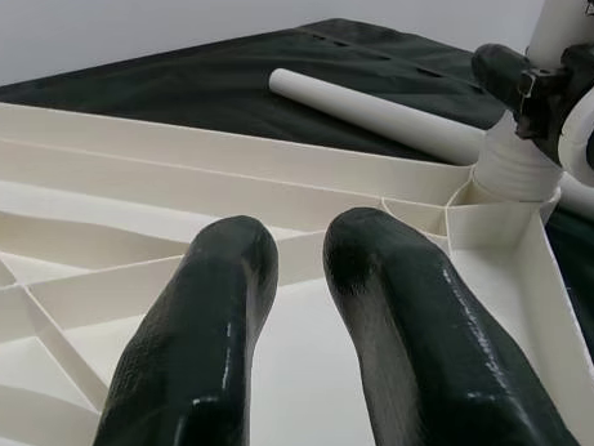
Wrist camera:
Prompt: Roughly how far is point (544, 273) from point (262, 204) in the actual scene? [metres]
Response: Approximately 0.150 metres.

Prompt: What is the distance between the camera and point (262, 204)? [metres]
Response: Approximately 0.301 metres.

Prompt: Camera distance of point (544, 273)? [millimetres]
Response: Approximately 270 millimetres.

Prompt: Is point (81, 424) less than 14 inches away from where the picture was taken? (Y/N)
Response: Y.

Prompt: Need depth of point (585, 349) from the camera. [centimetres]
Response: Approximately 21.9 centimetres.

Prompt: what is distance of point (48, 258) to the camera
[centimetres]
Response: Approximately 26.0 centimetres.

